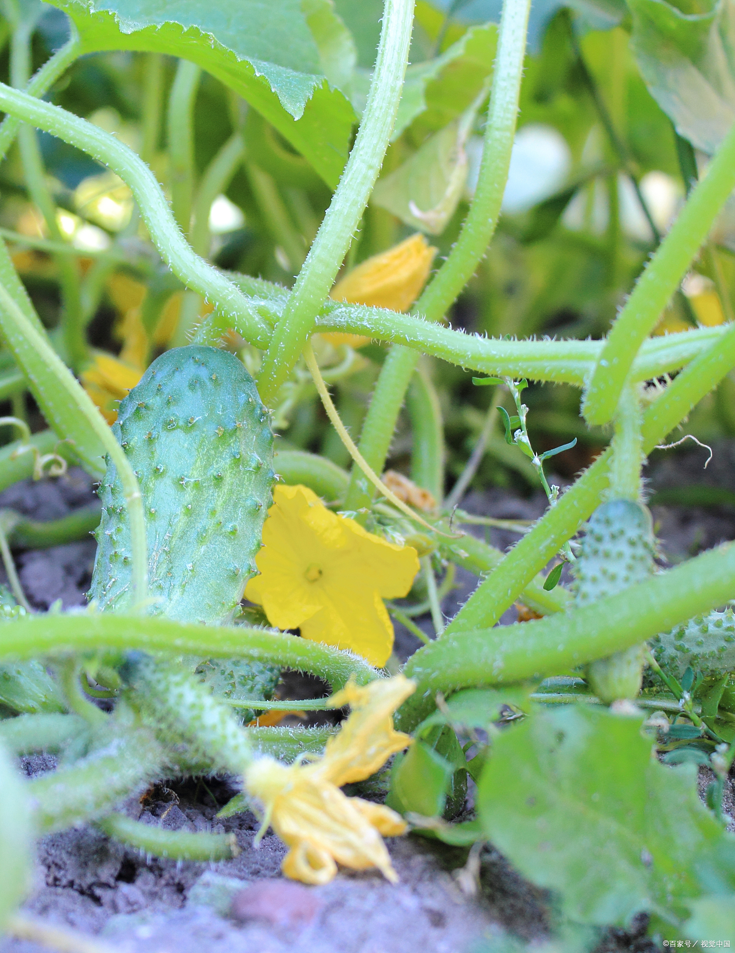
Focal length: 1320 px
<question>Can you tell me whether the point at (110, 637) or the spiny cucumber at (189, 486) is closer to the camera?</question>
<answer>The point at (110, 637)</answer>
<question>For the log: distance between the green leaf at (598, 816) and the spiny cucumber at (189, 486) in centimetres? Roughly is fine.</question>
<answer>15 centimeters</answer>
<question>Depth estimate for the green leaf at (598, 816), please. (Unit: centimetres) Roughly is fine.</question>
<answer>33 centimeters</answer>
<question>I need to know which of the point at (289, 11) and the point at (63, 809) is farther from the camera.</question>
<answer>The point at (289, 11)</answer>
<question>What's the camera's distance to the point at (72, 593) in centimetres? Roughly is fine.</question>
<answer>51 centimeters</answer>
